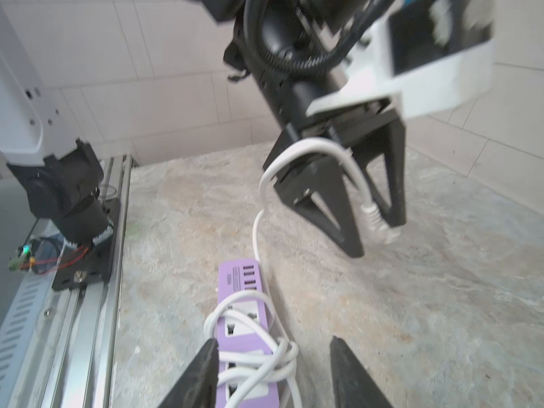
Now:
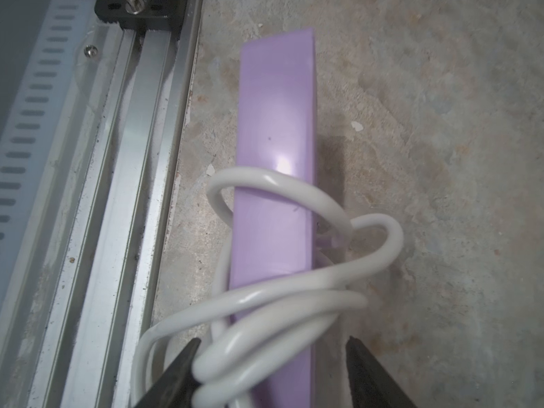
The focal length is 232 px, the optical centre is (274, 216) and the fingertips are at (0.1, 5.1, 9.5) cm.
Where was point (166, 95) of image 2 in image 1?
[103, 317]
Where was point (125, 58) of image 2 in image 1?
[73, 306]
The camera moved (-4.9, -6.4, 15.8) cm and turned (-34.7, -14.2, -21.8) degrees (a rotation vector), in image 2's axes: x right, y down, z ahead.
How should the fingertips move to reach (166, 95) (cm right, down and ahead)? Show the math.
Match in image 1: (103, 317)
Lens distortion: small, but non-square pixels can throw off triangulation
Estimated depth ≈ 18.5 cm
Right of the camera ≈ -8.6 cm
Down from the camera ≈ -9.1 cm
Offset = (right, down, depth) - fingertips = (-8.6, -9.1, 18.5) - (0.1, 5.1, 9.5) = (-8.7, -14.2, 9.0) cm
Between the fingers? no
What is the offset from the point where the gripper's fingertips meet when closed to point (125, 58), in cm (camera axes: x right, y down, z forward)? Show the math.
Match in image 1: (73, 306)
Lens distortion: small, but non-square pixels can throw off triangulation
Estimated depth ≈ 19.4 cm
Right of the camera ≈ -12.4 cm
Down from the camera ≈ -12.4 cm
Offset = (right, down, depth) - fingertips = (-12.4, -12.4, 19.4) - (0.1, 5.1, 9.5) = (-12.5, -17.5, 9.9) cm
Between the fingers? no
